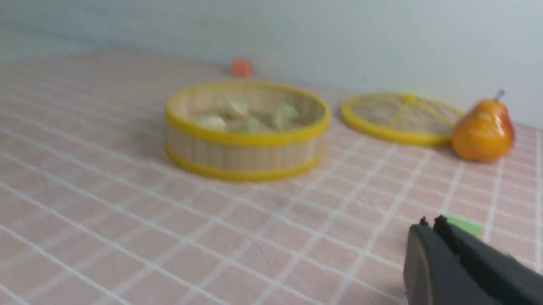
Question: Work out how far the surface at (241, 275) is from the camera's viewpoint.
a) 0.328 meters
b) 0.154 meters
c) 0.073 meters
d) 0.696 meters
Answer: a

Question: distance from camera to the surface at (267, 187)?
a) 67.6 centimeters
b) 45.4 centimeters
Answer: b

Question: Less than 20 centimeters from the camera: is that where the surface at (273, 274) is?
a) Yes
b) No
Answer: b

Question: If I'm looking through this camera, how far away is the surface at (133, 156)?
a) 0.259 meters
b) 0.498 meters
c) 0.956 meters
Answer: b

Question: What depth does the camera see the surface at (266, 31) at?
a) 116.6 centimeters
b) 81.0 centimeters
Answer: b

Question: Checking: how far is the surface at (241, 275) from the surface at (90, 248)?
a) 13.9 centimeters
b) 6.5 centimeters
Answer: a

